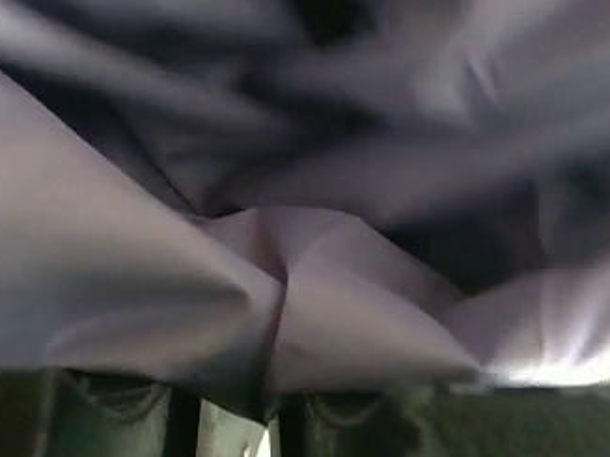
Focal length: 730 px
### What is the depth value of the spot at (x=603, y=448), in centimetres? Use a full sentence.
Seen from the camera, the spot at (x=603, y=448) lies at a depth of 3.4 cm.

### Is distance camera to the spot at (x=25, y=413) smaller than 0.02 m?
No

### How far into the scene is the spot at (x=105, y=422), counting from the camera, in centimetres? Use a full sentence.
Seen from the camera, the spot at (x=105, y=422) lies at a depth of 4.3 cm.

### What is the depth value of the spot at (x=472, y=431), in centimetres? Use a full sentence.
The camera sees the spot at (x=472, y=431) at a depth of 3.4 cm.

